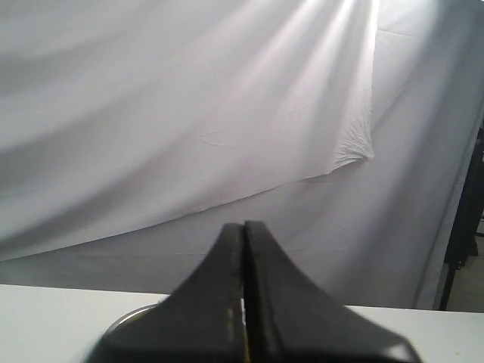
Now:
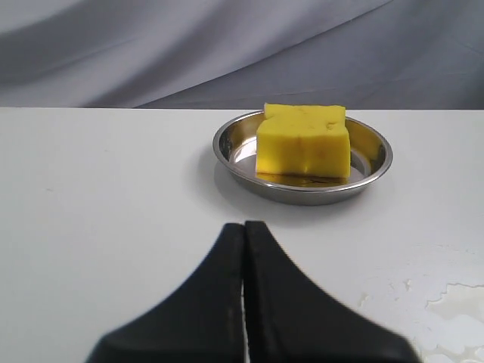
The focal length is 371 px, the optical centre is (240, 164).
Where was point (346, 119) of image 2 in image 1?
hidden
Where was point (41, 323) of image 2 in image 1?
out of view
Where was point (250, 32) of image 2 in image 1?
[158, 196]
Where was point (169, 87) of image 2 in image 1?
[65, 239]
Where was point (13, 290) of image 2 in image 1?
out of view
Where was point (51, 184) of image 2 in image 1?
out of view
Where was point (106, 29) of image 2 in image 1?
[8, 180]
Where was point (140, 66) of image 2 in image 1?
[37, 217]
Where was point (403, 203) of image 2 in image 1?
out of view
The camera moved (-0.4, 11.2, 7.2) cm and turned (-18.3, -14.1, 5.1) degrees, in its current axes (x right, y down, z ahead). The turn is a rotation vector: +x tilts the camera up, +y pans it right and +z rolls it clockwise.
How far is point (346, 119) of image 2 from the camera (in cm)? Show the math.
Same point in image 1: hidden, so can't triangulate
Estimated depth ≈ 53.9 cm
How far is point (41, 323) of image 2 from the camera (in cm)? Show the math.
Same point in image 1: out of view, so can't triangulate
Estimated depth ≈ 30.5 cm
